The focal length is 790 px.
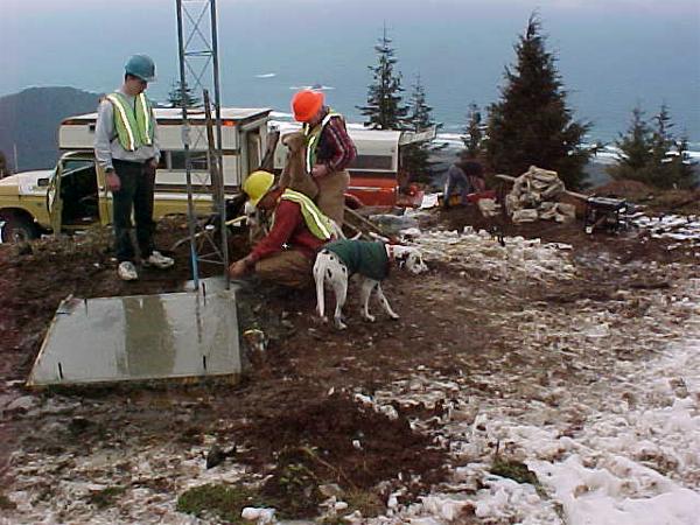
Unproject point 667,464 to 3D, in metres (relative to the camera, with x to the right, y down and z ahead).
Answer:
(1.91, 1.22, 4.76)

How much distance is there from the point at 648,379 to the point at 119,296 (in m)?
4.70

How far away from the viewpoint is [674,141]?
3178 cm

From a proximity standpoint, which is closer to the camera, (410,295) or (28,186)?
(410,295)

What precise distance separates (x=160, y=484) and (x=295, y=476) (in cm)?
77

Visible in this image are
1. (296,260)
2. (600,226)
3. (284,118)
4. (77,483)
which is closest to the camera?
(77,483)

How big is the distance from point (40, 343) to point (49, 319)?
540 millimetres

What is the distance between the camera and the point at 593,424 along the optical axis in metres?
5.27

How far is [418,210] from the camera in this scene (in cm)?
1475

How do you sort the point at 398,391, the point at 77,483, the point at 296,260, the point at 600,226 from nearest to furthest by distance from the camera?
the point at 77,483 → the point at 398,391 → the point at 296,260 → the point at 600,226

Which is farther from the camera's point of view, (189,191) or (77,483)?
(189,191)

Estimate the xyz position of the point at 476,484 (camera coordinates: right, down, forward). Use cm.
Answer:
(72, 126, 448)

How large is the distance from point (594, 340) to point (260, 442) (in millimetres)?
3371

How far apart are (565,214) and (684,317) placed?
4.87 metres

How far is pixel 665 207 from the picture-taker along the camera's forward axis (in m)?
13.2

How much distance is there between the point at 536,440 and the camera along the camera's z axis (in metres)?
4.99

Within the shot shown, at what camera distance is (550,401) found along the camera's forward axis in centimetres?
563

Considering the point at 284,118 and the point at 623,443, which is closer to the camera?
the point at 623,443

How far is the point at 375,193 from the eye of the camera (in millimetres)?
16031

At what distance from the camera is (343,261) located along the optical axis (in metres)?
6.59

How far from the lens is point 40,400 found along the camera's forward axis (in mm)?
5594

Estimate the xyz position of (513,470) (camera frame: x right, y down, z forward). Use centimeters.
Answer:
(95, 121, 459)

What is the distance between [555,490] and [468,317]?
10.2ft
